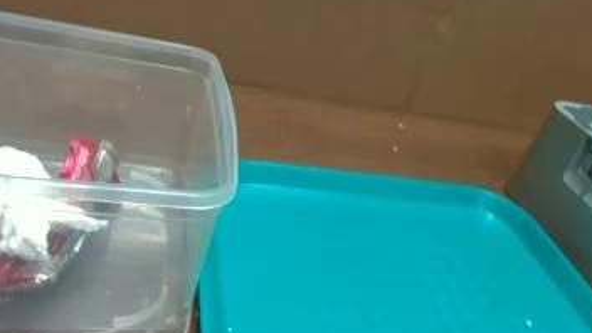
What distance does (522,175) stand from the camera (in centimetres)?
53.9

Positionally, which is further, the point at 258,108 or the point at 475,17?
the point at 475,17

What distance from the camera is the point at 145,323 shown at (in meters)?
0.278

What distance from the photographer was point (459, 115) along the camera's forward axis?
0.688m

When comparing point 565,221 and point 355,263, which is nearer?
point 355,263

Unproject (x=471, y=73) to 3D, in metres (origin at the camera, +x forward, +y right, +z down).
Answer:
(0.658, 0.215, -0.114)

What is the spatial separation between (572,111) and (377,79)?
0.715ft

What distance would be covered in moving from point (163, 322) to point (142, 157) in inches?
6.51

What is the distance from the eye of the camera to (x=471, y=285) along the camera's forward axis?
0.402 metres

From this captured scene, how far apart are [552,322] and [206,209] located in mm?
286

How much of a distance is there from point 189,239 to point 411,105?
47.1cm

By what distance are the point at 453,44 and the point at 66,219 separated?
0.518 m

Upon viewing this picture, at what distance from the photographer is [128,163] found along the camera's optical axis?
415mm

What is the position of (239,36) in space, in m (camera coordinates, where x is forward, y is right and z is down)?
(0.589, -0.059, -0.139)

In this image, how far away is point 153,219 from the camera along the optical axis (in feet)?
0.788

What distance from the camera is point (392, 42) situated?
62.1cm

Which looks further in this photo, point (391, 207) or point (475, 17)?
point (475, 17)

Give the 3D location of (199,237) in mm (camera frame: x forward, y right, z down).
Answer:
(253, -44, 33)

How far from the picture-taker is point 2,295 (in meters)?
0.248

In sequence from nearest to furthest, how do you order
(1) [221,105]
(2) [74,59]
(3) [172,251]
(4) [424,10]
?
(3) [172,251] < (1) [221,105] < (2) [74,59] < (4) [424,10]

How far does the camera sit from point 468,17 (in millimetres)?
621

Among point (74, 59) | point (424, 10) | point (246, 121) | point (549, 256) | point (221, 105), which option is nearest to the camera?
point (221, 105)

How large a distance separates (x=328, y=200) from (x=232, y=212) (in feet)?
0.285
